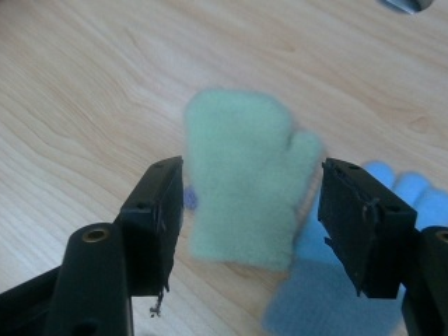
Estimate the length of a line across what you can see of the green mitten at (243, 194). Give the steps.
Real size ≈ 10.6 cm
Edge pixels: (232, 261), (260, 92)
Apparent size = sqrt((260 - 232)^2 + (261 - 92)^2) = 171 px
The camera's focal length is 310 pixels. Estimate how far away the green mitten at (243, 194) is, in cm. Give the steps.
Distance = focal length * real size / apparent size = 310 * 10.6 / 171 = 19.2 cm
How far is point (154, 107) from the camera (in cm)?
22.2
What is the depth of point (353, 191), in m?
0.08
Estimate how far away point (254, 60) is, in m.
0.23
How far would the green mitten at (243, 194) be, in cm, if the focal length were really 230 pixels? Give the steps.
Distance = focal length * real size / apparent size = 230 * 10.6 / 171 = 14.3 cm
